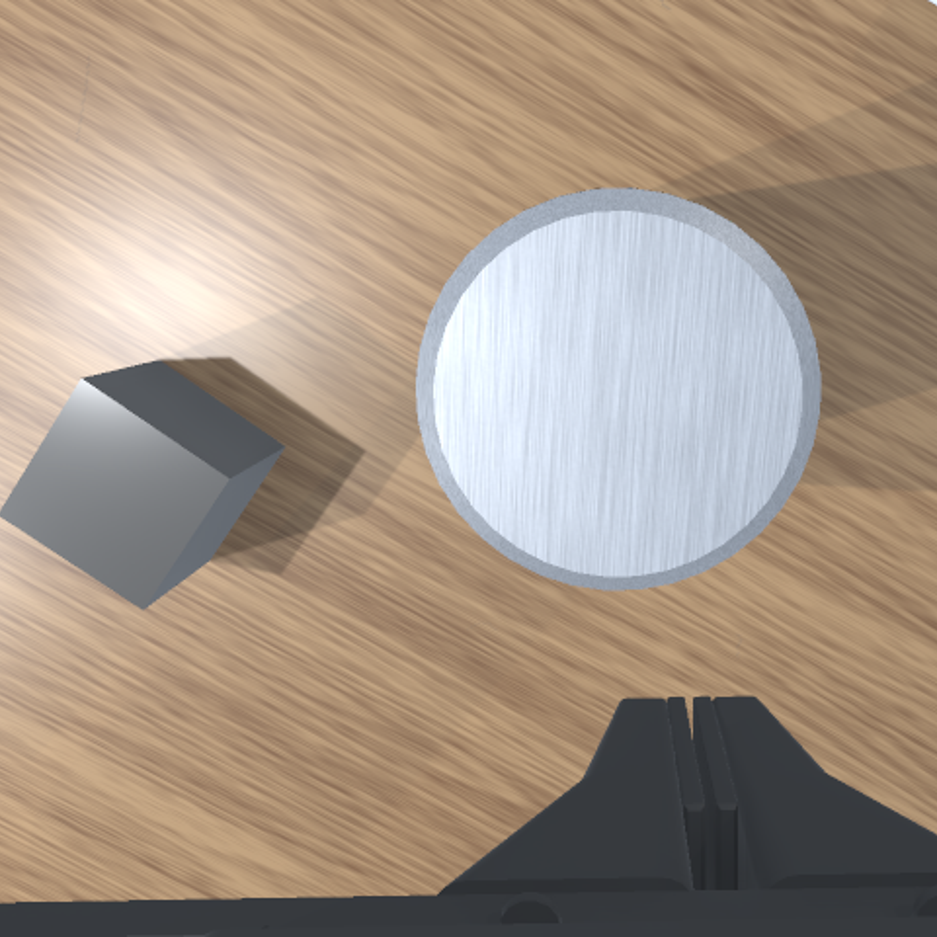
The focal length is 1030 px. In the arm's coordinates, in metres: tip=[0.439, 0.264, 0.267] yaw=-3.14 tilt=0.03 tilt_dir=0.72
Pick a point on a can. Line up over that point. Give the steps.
Can: at (617, 389)
Where the gripper would land: (654, 477)
Offset right in the image ≈ -0.009 m
Offset up in the image ≈ 0.040 m
Image right, in the arm's axes = (cos(yaw), sin(yaw)) = (cos(-3.14), sin(-3.14)) = (-1.000, -0.002)
Image up, in the arm's axes = (-sin(yaw), cos(yaw)) = (0.002, -1.000)
Move = offset right · image right + offset up · image up = -0.009 · (-1.000, -0.002) + 0.040 · (0.002, -1.000) = (0.009, -0.040) m
Target = tip + move = (0.439, 0.264) + (0.009, -0.040) = (0.448, 0.224) m
Distance to move = √(0.009² + (-0.040)²) = 0.041 m
Lined up before the move (within 0.02 m)? 0.041 ≥ 0.02, so no
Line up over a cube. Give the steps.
Cube: at (141, 479)
Where the gripper would land: (654, 477)
Offset right in the image ≈ -0.130 m
Offset up in the image ≈ 0.010 m
Image right, in the arm's axes = (cos(yaw), sin(yaw)) = (cos(-3.14), sin(-3.14)) = (-1.000, -0.002)
Image up, in the arm's axes = (-sin(yaw), cos(yaw)) = (0.002, -1.000)
Move = offset right · image right + offset up · image up = -0.130 · (-1.000, -0.002) + 0.010 · (0.002, -1.000) = (0.130, -0.010) m
Target = tip + move = (0.439, 0.264) + (0.130, -0.010) = (0.569, 0.254) m
Distance to move = √(0.130² + (-0.010)²) = 0.130 m
Lined up before the move (within 0.02 m)? 0.130 ≥ 0.02, so no
